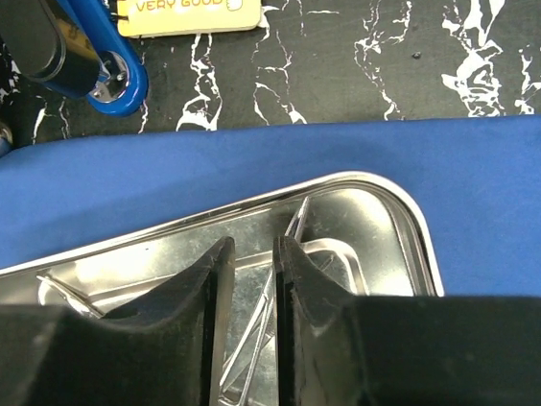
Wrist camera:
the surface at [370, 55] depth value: 18.7 cm.
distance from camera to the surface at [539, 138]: 16.5 cm.
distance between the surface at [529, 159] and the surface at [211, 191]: 15.4 cm.
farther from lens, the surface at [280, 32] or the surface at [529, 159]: The surface at [280, 32].
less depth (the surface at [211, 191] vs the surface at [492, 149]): The surface at [492, 149].
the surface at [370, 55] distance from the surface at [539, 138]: 8.6 cm.
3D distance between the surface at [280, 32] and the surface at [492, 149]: 11.9 cm.
